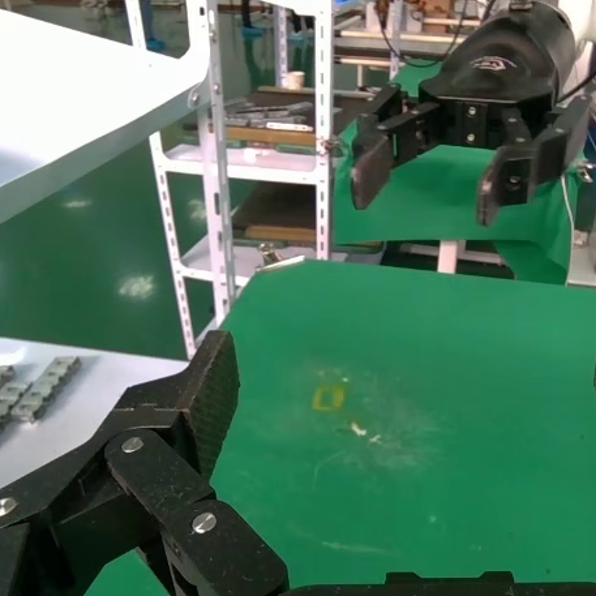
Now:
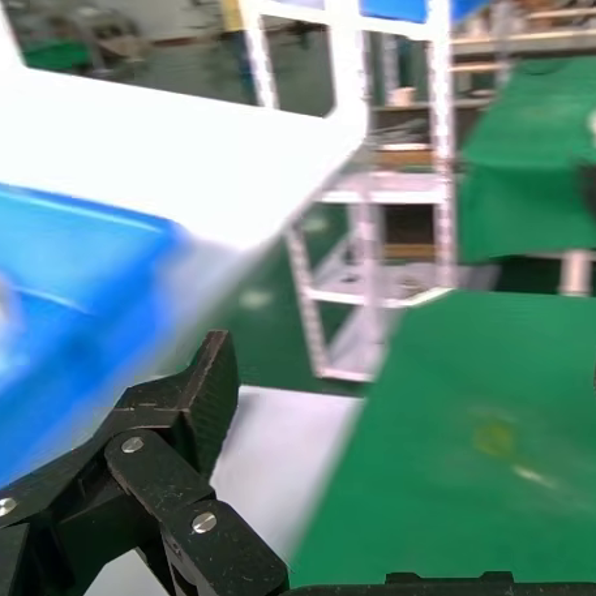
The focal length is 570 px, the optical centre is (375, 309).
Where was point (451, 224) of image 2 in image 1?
[326, 206]
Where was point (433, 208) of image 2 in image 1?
[314, 191]
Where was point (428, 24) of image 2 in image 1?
out of view
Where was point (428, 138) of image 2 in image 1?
[313, 120]
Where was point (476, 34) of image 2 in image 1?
[373, 30]
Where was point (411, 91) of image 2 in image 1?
[301, 76]
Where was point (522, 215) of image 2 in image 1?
[396, 202]
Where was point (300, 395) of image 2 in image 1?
[144, 360]
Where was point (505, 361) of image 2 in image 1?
[352, 326]
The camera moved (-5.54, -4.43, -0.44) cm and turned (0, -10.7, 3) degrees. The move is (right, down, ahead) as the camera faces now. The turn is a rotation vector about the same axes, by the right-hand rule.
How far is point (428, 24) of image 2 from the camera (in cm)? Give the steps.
In image 1: out of view, so can't triangulate
Estimated depth ≈ 115.6 cm
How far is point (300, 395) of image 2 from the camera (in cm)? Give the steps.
In image 1: (144, 360)
Lens distortion: small
Without the rotation = (144, 360) rotated by (0, 10.7, -3) degrees = (263, 366)
Parallax in x = 263 − 300 = -37 px
Pixels from centre = 263 − 375 = -112 px
Depth = (focal length × move right − pixels from centre × move ahead) ÷ parallax = (570 × (-5.54) − (-112) × (-0.44)) ÷ (-37) = (-3157.8 − 49.28) ÷ (-37) = -3207.08 ÷ (-37) = 86.7 cm
